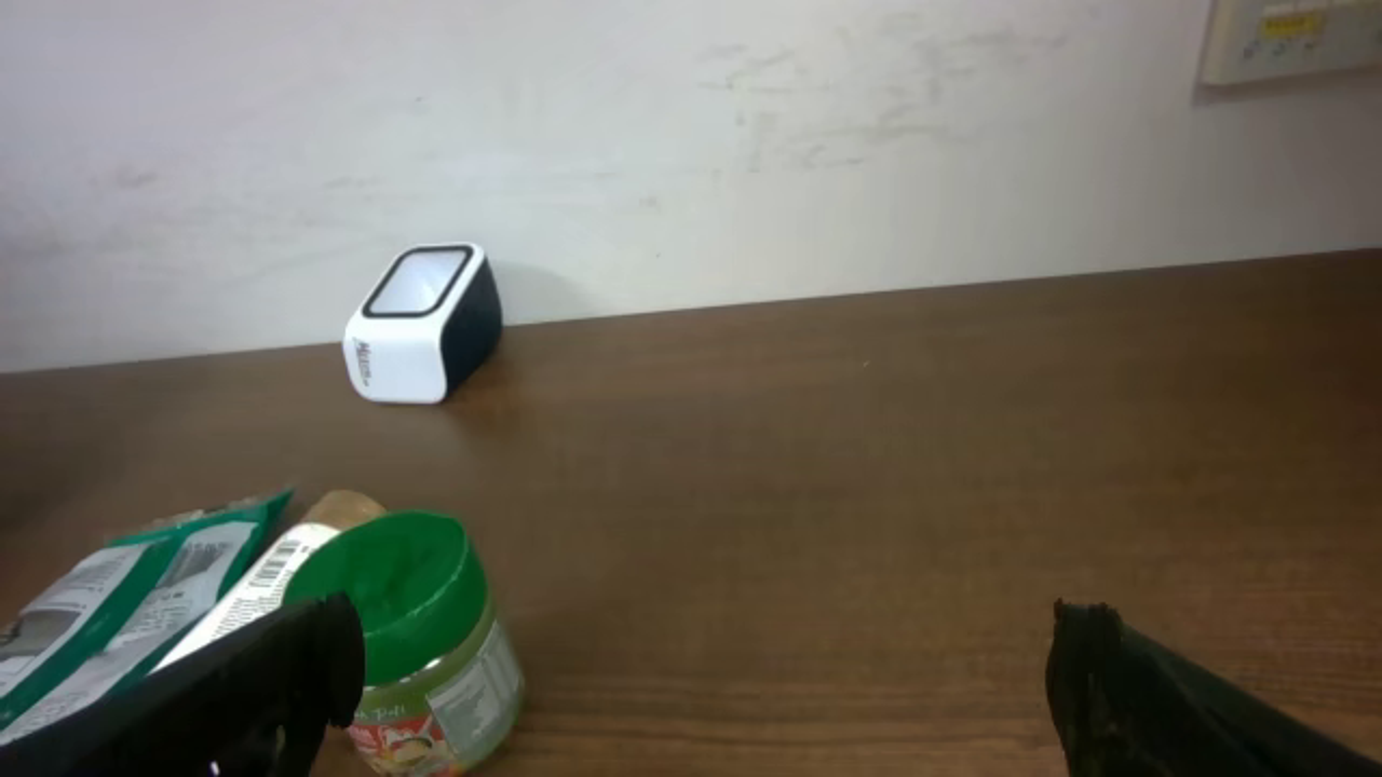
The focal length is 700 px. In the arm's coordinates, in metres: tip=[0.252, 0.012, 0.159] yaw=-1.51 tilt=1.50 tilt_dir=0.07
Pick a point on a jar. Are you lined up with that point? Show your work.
Jar: at (443, 676)
Where the gripper would land, going straight down: below the picture
Gap right in the picture ≈ -0.101 m
Gap up in the picture ≈ 0.097 m
Picture right, in the arm's axes = (cos(yaw), sin(yaw)) = (cos(-1.51), sin(-1.51)) = (0.061, -0.998)
Picture up, in the arm's axes = (-sin(yaw), cos(yaw)) = (0.998, 0.061)
Move = gap right × picture right + gap up × picture up = -0.101 × (0.061, -0.998) + 0.097 × (0.998, 0.061) = (0.091, 0.107) m
Goal = tip + move = (0.252, 0.012) + (0.091, 0.107) = (0.343, 0.119) m
Length of the move = √(0.091² + 0.107²) = 0.140 m
Lined up (within 0.02 m)? 0.140 ≥ 0.02, so no
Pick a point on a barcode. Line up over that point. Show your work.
Barcode: at (275, 562)
Where the gripper would land, going straight down: below the picture
Gap right in the picture ≈ -0.210 m
Gap up in the picture ≈ 0.177 m
Picture right, in the arm's axes = (cos(yaw), sin(yaw)) = (cos(-1.51), sin(-1.51)) = (0.061, -0.998)
Picture up, in the arm's axes = (-sin(yaw), cos(yaw)) = (0.998, 0.061)
Move = gap right × picture right + gap up × picture up = -0.210 × (0.061, -0.998) + 0.177 × (0.998, 0.061) = (0.164, 0.220) m
Goal = tip + move = (0.252, 0.012) + (0.164, 0.220) = (0.416, 0.232) m
Length of the move = √(0.164² + 0.220²) = 0.274 m
Lined up before the move (within 0.02 m)? 0.274 ≥ 0.02, so no
